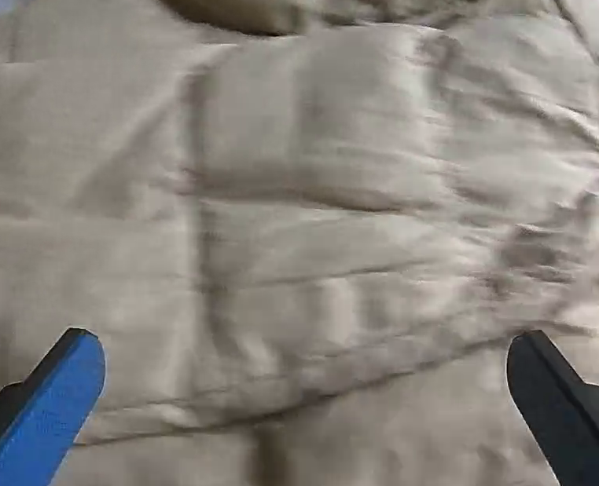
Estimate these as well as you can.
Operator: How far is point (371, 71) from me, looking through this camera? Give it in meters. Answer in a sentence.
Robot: Point (371, 71) has a depth from the camera of 0.190 m.
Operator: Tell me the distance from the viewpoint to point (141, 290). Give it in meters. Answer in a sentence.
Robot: The camera is separated from point (141, 290) by 0.154 m.
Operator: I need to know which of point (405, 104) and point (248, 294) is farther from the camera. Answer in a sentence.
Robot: Given point (405, 104) and point (248, 294), the farther one from the lens is point (405, 104).
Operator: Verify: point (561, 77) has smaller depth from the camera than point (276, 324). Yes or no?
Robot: No
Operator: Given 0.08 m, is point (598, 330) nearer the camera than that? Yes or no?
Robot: No
